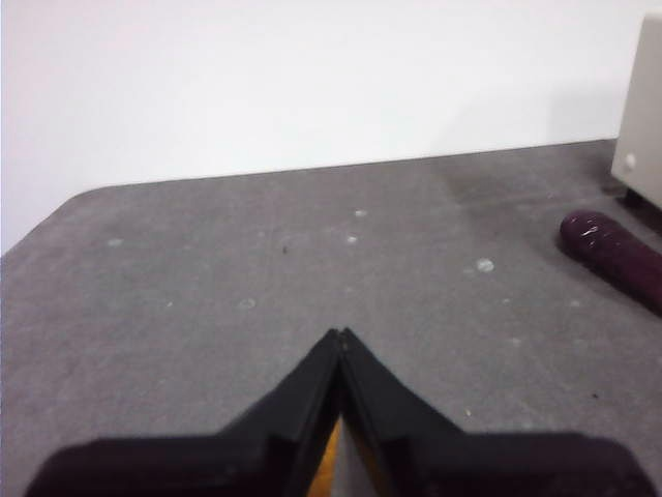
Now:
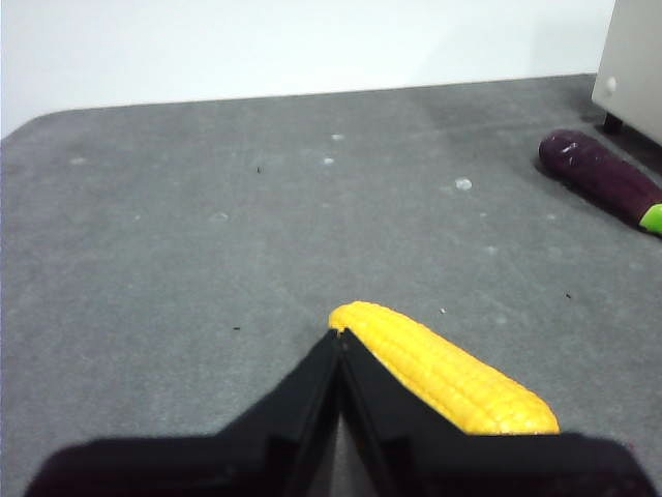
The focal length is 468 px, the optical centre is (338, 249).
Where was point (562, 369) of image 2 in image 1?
hidden
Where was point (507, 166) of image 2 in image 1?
[528, 245]
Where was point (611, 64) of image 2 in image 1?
[630, 139]
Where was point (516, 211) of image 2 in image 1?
[539, 297]
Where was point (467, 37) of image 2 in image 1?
[484, 109]
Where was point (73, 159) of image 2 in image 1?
[110, 241]
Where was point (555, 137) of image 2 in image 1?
[576, 218]
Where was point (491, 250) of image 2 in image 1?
[516, 341]
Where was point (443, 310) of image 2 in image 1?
[468, 411]
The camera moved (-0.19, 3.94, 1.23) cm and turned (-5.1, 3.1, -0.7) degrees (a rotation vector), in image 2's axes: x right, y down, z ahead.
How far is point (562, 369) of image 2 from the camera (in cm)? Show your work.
In image 1: hidden, so can't triangulate
Estimated depth ≈ 26.3 cm
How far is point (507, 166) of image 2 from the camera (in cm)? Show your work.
In image 1: (528, 245)
Lens distortion: small
Corrected for the turn = (528, 245) rotated by (5.1, -3.1, 0.7) degrees = (500, 206)
Parallax in y = 206 - 166 = 40 px
Pixels from centre = 206 - 249 = -43 px
Depth = (focal length × move down - pixels from centre × move ahead) / parallax = (468 × 3.94 - (-43) × 1.23) / 40 = (1843.92 - (-52.89)) / 40 = 1896.81 / 40 = 47.4 cm
